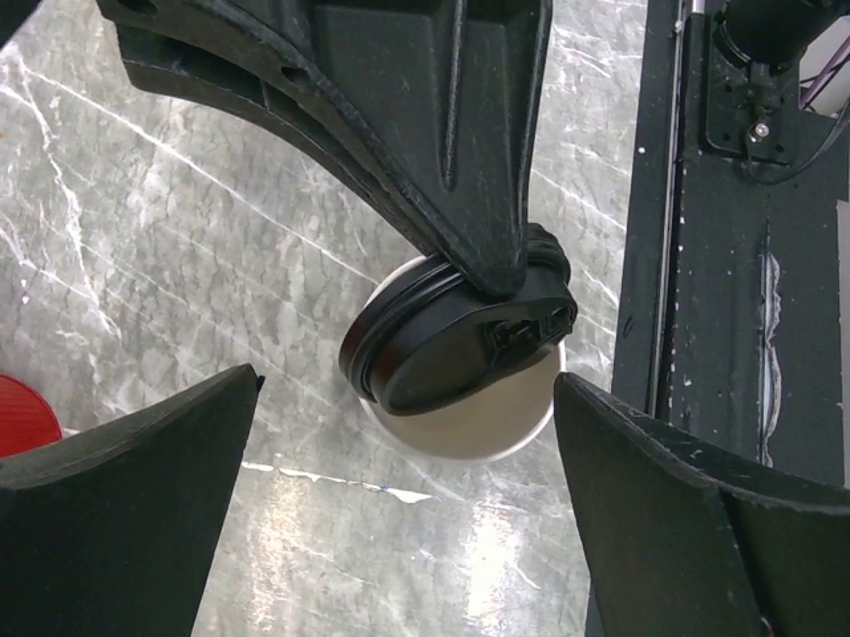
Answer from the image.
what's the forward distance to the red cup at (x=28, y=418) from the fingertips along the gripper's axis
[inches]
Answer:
2.0 in
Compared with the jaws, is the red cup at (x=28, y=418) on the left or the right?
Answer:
left
